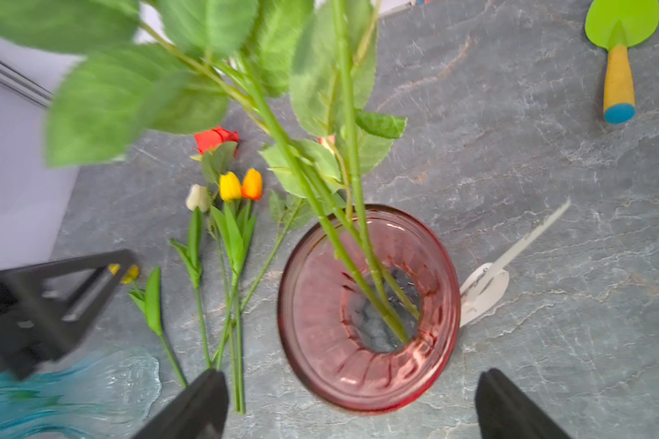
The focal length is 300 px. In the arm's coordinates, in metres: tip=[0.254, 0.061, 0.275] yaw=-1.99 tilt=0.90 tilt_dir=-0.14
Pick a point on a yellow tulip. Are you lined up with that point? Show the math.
Yellow tulip: at (228, 185)
Going straight down, the gripper lands at: (392, 375)
Gap right in the image ≈ -0.281 m
Gap up in the image ≈ 0.231 m
Image right, in the arm's axes = (cos(yaw), sin(yaw)) = (cos(-1.99), sin(-1.99)) = (-0.407, -0.913)
Image up, in the arm's axes = (-sin(yaw), cos(yaw)) = (0.913, -0.407)
Move = gap right × image right + gap up × image up = -0.281 × (-0.407, -0.913) + 0.231 × (0.913, -0.407) = (0.325, 0.163) m
New position = tip + move = (0.254, 0.061) + (0.325, 0.163) = (0.579, 0.224) m
Distance to move = √(0.325² + 0.163²) = 0.364 m
Lined up (within 0.02 m)? 0.364 ≥ 0.02, so no
